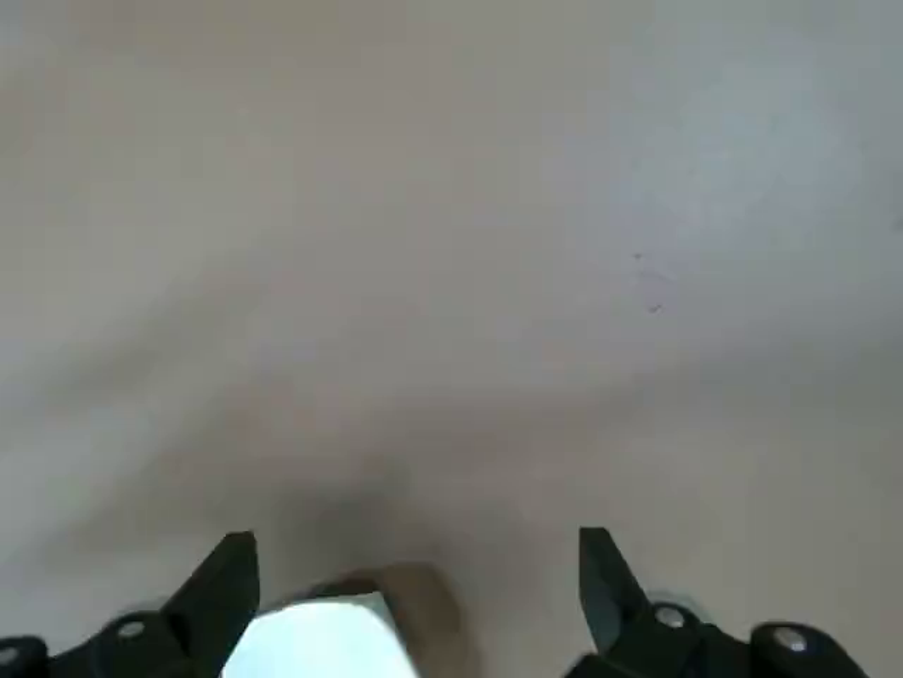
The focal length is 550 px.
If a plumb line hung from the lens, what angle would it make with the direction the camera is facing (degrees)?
13 deg

